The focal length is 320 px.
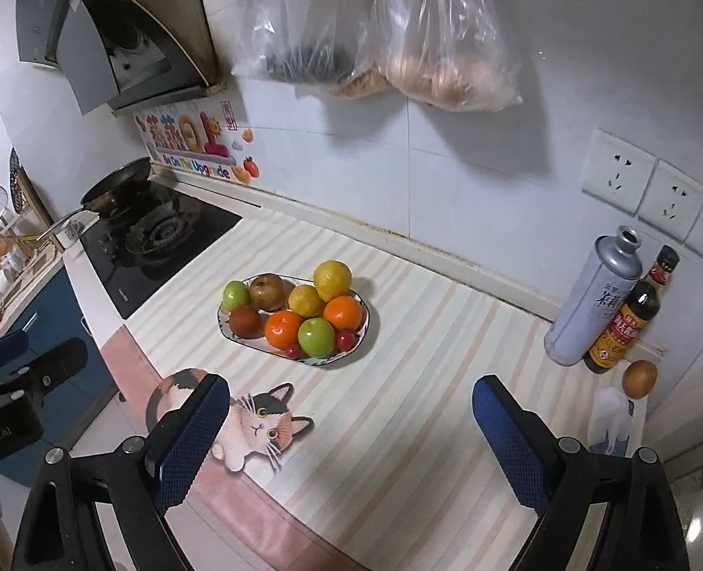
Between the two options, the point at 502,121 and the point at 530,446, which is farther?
the point at 502,121

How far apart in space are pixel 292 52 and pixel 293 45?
10 millimetres

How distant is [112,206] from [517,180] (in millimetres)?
1131

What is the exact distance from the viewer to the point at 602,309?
32.2 centimetres

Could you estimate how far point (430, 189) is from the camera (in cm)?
48.8

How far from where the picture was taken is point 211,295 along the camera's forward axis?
2.020ft

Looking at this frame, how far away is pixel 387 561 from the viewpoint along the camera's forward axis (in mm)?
279

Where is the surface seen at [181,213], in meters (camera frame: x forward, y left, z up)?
(0.807, 0.488, 0.207)

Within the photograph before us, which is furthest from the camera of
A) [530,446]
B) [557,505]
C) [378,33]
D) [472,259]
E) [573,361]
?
[472,259]

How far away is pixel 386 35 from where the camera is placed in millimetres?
266

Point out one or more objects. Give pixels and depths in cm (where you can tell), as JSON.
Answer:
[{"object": "lone brown fruit", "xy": [639, 378]}, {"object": "green apple", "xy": [317, 337], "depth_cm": 45.3}, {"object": "sauce bottle", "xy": [628, 321]}, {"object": "grey can", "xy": [592, 300], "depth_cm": 32.7}, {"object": "white patterned plate", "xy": [360, 333], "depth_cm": 48.9}]

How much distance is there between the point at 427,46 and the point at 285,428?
50.2 cm

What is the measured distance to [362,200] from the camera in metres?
0.60

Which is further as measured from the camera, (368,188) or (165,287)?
(165,287)

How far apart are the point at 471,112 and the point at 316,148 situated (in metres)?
0.32

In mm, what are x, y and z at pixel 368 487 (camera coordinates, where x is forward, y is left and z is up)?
(353, -22, -261)

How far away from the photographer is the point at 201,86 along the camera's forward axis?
1.612 ft

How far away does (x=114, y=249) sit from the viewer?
2.503 ft
